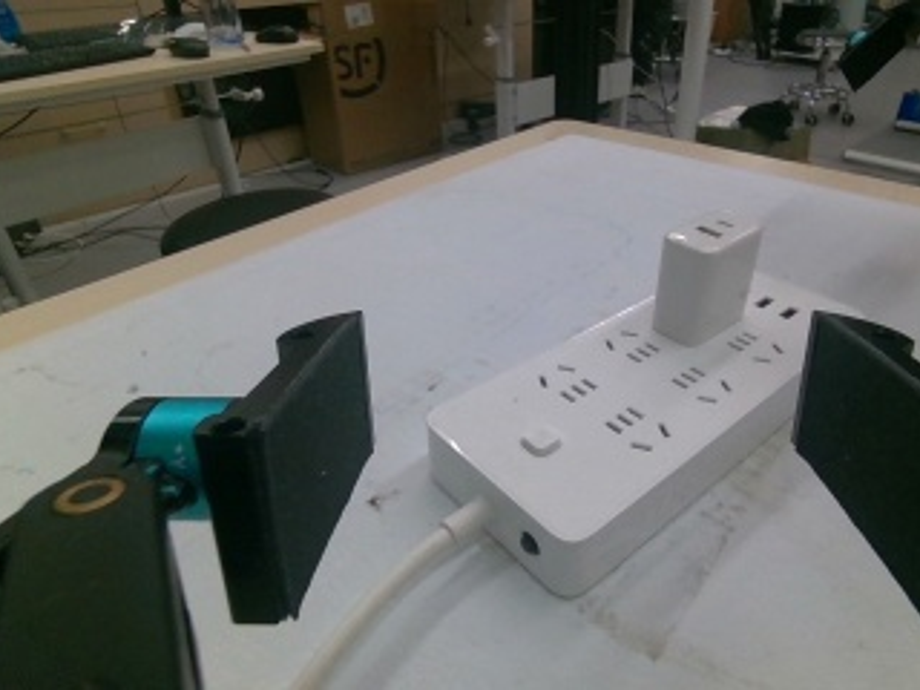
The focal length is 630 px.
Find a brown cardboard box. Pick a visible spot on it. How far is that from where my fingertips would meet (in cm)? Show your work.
Where the fingertips would meet: pixel (582, 386), depth ≈ 11.4 cm
Brown cardboard box: pixel (369, 93), depth ≈ 253.7 cm
Ahead = object depth − fingertip depth = 253.7 − 11.4 = 242.3 cm
Right of the fingertips ≈ -66.3 cm
Down from the fingertips ≈ -103.4 cm
Distance = √(ahead² + right² + down²) = √(242.3² + (-66.3)² + (-103.4)²) = 271.7 cm
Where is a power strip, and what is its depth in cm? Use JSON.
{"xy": [602, 432], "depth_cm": 24.1}
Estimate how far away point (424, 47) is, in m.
2.652
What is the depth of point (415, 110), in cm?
274.0
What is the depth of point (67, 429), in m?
0.285
